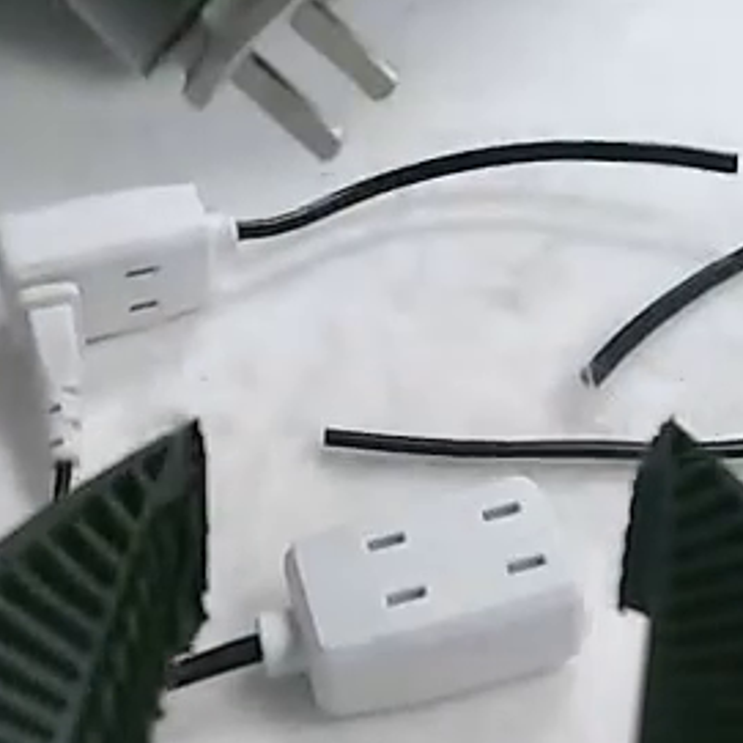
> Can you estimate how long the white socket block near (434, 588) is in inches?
2 in.
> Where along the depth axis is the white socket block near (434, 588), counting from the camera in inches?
8 in.
